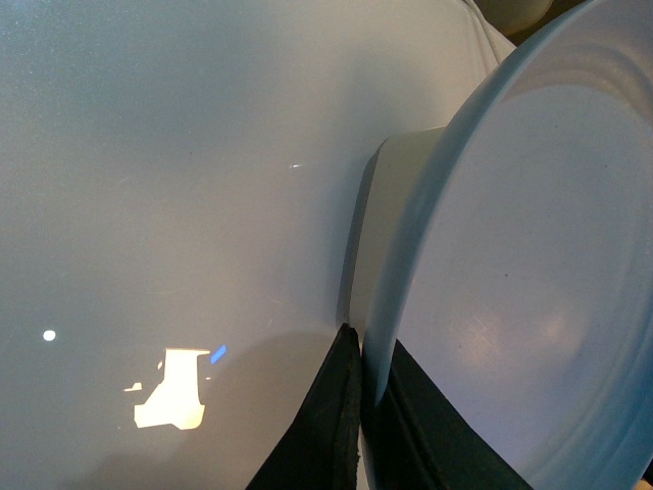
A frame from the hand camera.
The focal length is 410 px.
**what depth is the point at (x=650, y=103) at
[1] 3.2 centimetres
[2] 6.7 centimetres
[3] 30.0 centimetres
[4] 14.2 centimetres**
[4]

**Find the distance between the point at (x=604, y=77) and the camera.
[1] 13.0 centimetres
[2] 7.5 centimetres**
[1]

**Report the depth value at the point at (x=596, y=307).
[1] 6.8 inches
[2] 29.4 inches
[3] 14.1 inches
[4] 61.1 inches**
[1]

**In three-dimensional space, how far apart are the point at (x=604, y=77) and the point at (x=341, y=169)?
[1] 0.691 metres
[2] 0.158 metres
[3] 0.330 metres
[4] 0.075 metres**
[3]

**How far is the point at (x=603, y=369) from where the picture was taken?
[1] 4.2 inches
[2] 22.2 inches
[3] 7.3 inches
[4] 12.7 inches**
[3]

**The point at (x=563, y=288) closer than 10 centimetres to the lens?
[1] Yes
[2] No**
[2]

